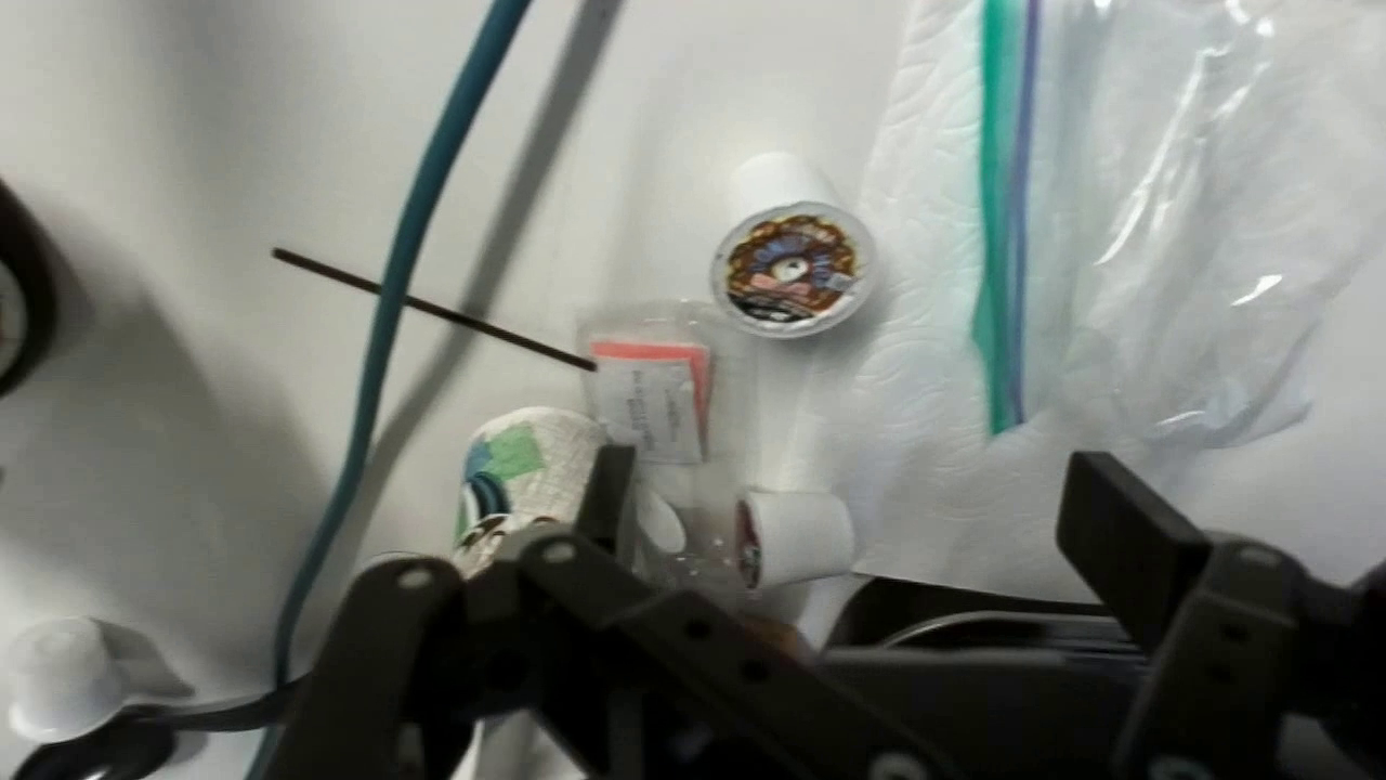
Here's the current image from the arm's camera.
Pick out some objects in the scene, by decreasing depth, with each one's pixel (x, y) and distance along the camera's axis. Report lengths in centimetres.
- white coffee pod: [65, 680], 40.9 cm
- white paper towel: [885, 413], 34.0 cm
- clear plastic packet: [672, 381], 31.6 cm
- black round object: [27, 293], 27.6 cm
- clear plastic packet: [1188, 189], 27.5 cm

